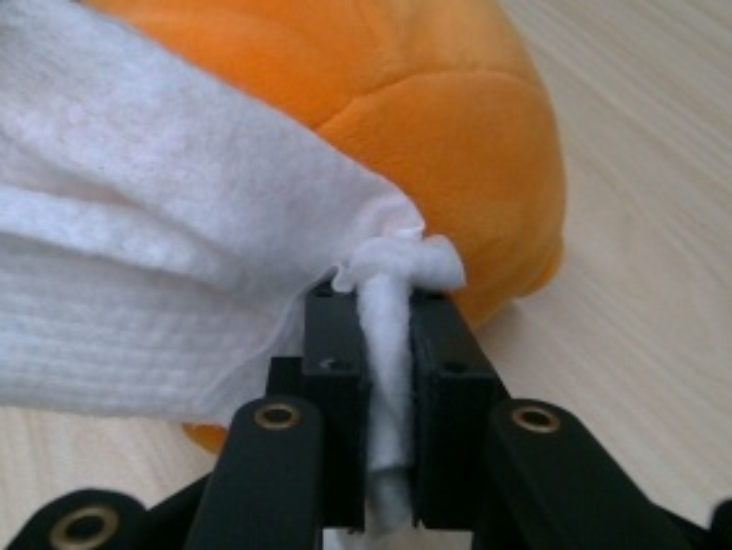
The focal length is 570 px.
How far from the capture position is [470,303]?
0.133 meters

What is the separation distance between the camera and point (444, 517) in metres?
0.078

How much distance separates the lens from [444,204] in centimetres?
10.9

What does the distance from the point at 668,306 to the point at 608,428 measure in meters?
0.047

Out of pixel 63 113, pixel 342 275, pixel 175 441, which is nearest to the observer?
pixel 63 113

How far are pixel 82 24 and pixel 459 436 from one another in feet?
0.245

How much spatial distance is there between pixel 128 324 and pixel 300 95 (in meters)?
0.053

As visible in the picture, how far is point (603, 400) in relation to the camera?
0.162 meters

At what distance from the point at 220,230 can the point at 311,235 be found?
0.059ft

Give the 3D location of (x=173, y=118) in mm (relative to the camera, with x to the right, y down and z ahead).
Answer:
(-33, -26, 93)

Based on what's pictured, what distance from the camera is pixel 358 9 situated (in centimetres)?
10.9

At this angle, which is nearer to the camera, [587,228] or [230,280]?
[230,280]

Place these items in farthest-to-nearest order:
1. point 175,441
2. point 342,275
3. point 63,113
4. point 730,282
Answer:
1. point 730,282
2. point 175,441
3. point 342,275
4. point 63,113

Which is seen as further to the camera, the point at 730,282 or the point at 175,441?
the point at 730,282

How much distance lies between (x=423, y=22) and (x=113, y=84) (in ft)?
0.209

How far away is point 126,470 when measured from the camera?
144 millimetres

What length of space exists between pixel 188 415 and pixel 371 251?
42 mm

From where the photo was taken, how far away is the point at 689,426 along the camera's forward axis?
159 millimetres

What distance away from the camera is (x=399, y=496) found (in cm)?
8.2

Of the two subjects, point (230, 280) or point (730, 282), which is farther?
point (730, 282)

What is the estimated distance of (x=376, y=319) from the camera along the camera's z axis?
91 mm

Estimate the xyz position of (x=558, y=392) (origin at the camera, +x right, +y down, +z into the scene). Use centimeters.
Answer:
(5.4, 3.3, 16.3)

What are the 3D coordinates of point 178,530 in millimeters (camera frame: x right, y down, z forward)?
(-21, 29, 62)
